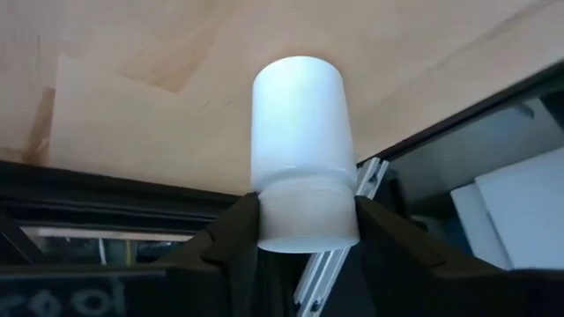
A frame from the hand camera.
The small whitish pill bottle @ (300, 150) lies at roughly 3.8 inches from the camera.
Point (294, 165) sits 3.7 inches from the camera.
Point (384, 77) sits 5.7 inches from the camera.
Going straight from point (368, 81) to the small whitish pill bottle @ (300, 150) covers 2.9 inches.
Point (368, 81) appears at a camera distance of 5.8 inches.
Relative to the camera, point (352, 115) sits at a depth of 6.8 inches.
Depth-wise, point (75, 229) exceeds point (293, 178) by 4.6 inches.
